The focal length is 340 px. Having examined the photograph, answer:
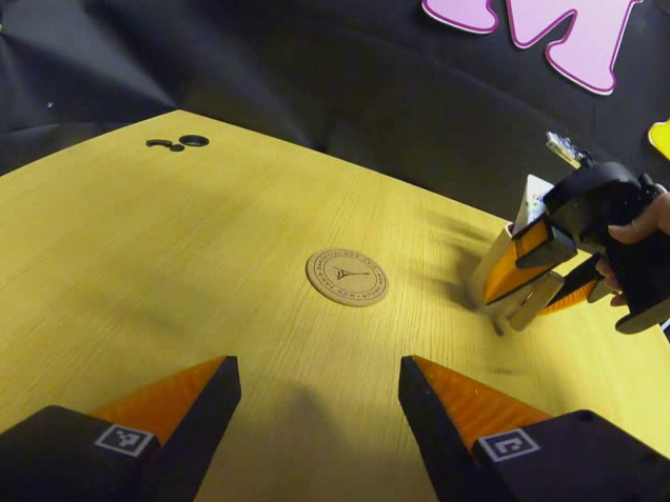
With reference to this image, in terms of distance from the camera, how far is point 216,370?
13.6cm

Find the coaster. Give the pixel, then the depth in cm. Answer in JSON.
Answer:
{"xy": [346, 278], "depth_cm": 33.7}

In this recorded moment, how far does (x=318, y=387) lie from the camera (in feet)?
0.745

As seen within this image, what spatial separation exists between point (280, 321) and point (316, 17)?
1.601 ft

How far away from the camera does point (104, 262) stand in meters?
0.253

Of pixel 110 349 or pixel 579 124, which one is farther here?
pixel 579 124

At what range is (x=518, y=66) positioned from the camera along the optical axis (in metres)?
0.395

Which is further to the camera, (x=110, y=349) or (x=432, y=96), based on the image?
(x=432, y=96)

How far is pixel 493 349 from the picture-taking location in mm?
302

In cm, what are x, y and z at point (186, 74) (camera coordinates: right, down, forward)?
(-27.7, -36.8, 50.4)

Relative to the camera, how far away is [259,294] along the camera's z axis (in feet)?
0.944

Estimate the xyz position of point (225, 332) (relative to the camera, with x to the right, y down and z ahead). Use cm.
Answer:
(-8.3, 7.2, 24.4)

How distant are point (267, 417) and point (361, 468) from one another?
7.4 cm

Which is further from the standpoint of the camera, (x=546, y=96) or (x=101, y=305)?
(x=546, y=96)

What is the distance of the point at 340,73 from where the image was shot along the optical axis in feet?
1.548

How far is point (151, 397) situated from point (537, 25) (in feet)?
2.067

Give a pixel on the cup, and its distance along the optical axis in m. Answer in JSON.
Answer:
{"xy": [483, 274], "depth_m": 0.353}

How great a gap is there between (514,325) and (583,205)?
0.553 ft

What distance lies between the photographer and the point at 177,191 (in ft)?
1.237
